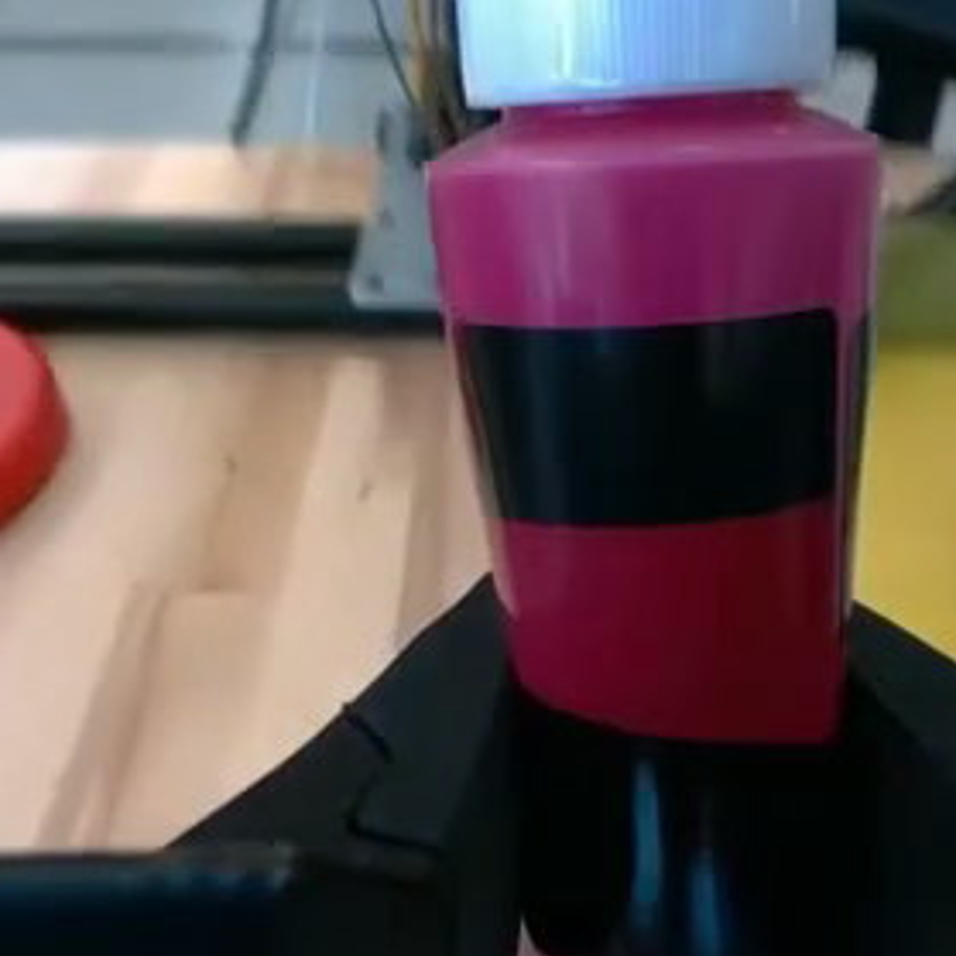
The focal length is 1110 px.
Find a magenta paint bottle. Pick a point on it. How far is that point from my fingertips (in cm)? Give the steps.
Where the fingertips would meet: at (660, 626), depth ≈ 11.0 cm
Magenta paint bottle: at (659, 203), depth ≈ 6.9 cm
Ahead = object depth - fingertip depth = 6.9 - 11.0 = -4.1 cm
Right of the fingertips ≈ -0.4 cm
Down from the fingertips ≈ -3.3 cm
Total distance = √(ahead² + right² + down²) = √((-4.1)² + (-0.4)² + (-3.3)²) = 5.3 cm
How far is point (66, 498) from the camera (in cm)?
44.4
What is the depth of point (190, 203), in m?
0.59
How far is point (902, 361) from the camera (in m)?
0.51
